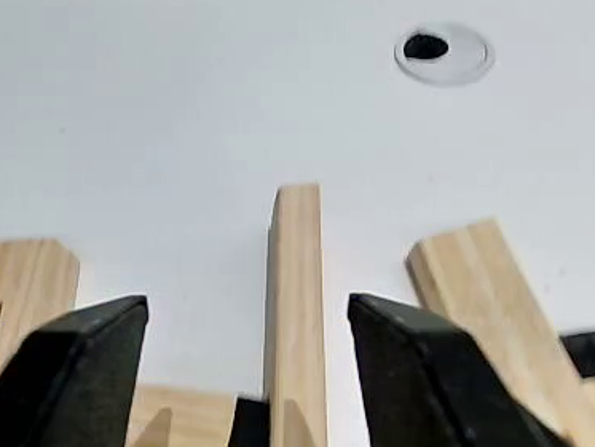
What's the camera depth reading for the point at [554, 372]?
(A) 190 mm (B) 133 mm
A
Checking: how far is the point at [343, 211] from my camera right now?
(A) 252 mm (B) 148 mm
A
the point at [549, 47] further from lens than the point at [449, 225]
(A) Yes (B) No
A
What is the depth value of the point at [329, 112]?
(A) 205 mm (B) 294 mm
B
